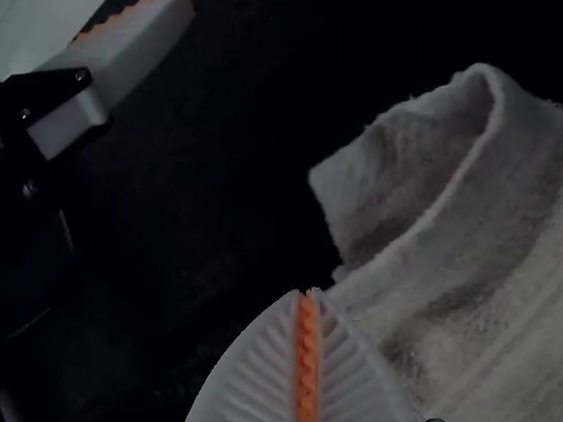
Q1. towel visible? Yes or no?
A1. Yes

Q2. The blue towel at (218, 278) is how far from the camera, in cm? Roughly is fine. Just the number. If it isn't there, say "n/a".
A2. n/a

